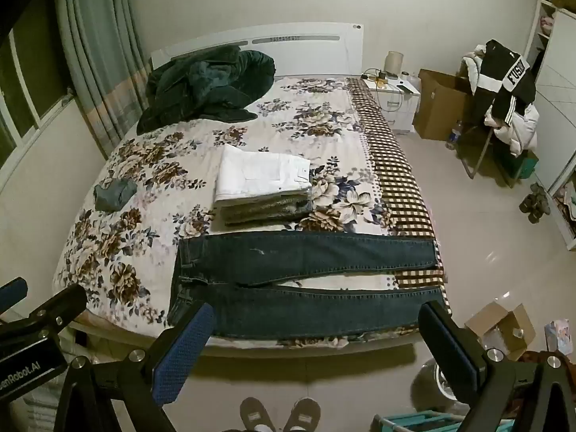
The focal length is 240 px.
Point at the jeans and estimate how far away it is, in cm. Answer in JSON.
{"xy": [232, 271], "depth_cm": 75.2}
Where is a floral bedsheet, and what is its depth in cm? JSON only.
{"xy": [120, 255], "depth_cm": 74.6}
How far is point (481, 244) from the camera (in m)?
1.477
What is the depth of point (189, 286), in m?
0.724
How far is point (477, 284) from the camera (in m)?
1.307
